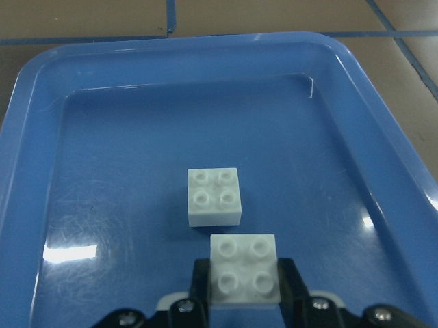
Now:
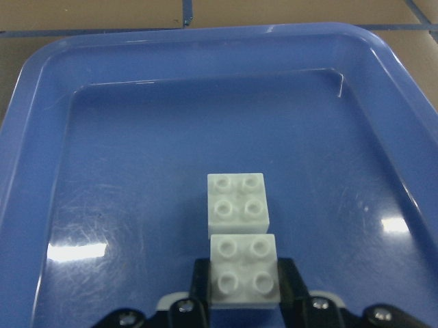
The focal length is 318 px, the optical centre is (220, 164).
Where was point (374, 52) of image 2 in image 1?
[338, 59]
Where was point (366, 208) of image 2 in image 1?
[329, 197]
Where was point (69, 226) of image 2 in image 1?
[64, 217]
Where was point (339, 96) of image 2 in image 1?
[310, 97]
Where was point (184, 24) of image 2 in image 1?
[168, 32]
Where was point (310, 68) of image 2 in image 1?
[283, 73]
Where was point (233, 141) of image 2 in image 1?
[212, 140]
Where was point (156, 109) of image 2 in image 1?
[142, 112]
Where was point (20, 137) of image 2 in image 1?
[19, 138]
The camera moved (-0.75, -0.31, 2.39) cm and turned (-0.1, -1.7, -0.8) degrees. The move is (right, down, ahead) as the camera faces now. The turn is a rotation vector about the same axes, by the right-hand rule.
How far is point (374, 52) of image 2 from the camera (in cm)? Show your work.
Same point in image 1: (338, 59)
Lens distortion: small
Corrected for the turn = (338, 59) rotated by (0.1, 1.7, 0.8) degrees = (350, 59)
Parallax in x = 350 - 374 = -24 px
Pixels from centre = 350 - 220 = 130 px
Depth = (focal length * move right - pixels from centre * move ahead) / parallax = (318 * (-0.75) - 130 * 2.39) / (-24) = (-238.5 - 310.7) / (-24) = -549.2 / (-24) = 22.9 cm
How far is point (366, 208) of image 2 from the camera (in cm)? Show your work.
Same point in image 1: (329, 197)
Lens distortion: small
Corrected for the turn = (329, 197) rotated by (0.1, 1.7, 0.8) degrees = (339, 198)
Parallax in x = 339 - 366 = -27 px
Pixels from centre = 339 - 220 = 119 px
Depth = (focal length * move right - pixels from centre * move ahead) / parallax = (318 * (-0.75) - 119 * 2.39) / (-27) = (-238.5 - 284.41) / (-27) = -522.91 / (-27) = 19.4 cm
